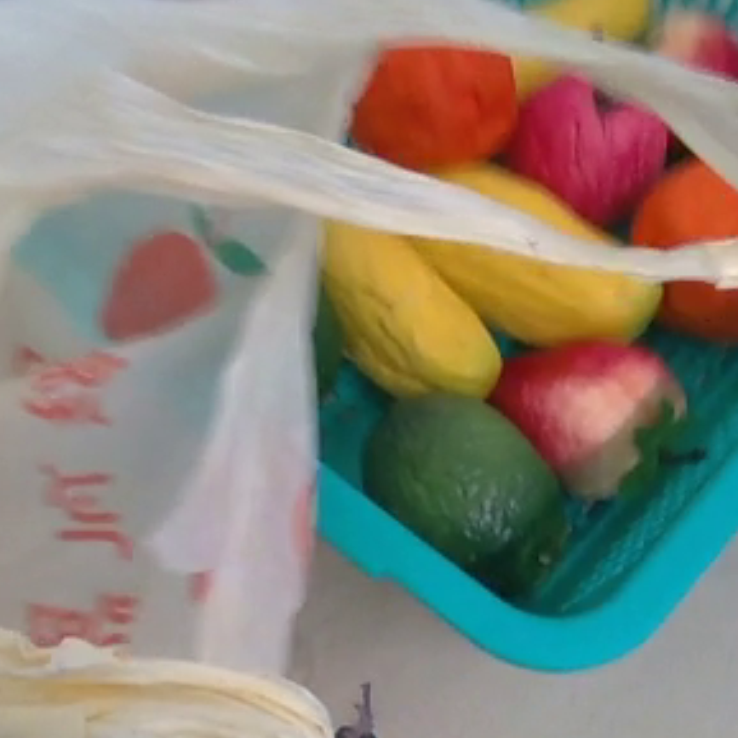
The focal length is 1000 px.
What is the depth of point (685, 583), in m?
0.256
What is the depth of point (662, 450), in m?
0.348
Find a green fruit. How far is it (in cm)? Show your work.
Pixel: (450, 466)
Edge pixels: (384, 416), (559, 552)
Size in the image = √((559 - 384)² + (552 - 416)²) = 222 px
Actual size ≈ 7.5 cm
Depth = focal length · actual size / size in the image = 1000 · 7.5 / 222 = 33.8 cm
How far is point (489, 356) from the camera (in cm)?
36.7
